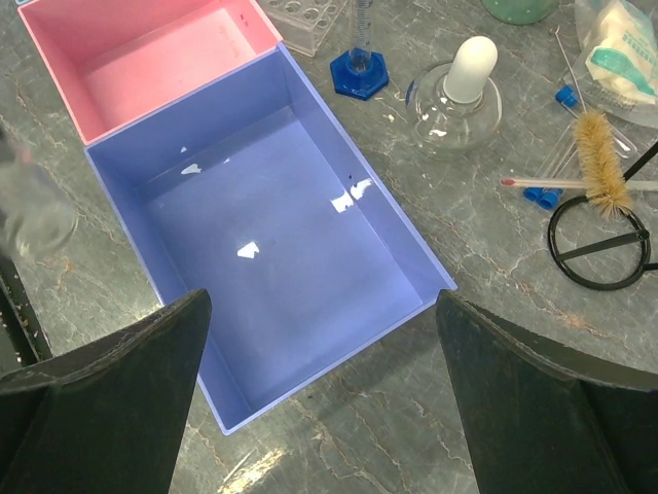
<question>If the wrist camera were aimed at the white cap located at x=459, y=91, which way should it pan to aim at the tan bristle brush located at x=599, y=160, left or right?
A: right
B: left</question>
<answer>A</answer>
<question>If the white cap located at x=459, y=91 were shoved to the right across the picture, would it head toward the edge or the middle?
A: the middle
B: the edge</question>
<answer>B</answer>
